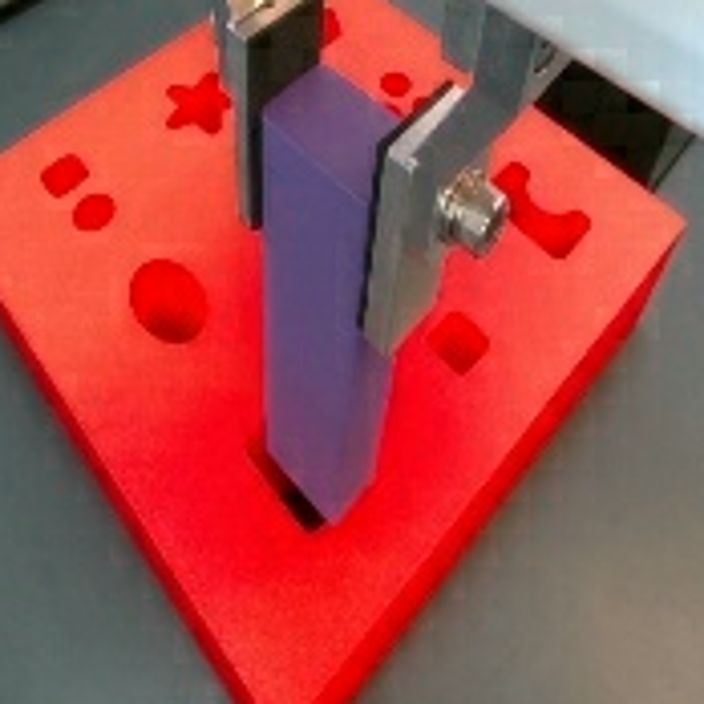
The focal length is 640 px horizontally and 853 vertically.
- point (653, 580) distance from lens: 252 millimetres
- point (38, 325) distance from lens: 231 millimetres
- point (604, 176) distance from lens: 287 millimetres
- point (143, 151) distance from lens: 279 millimetres
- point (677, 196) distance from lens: 356 millimetres
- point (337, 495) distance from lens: 189 millimetres
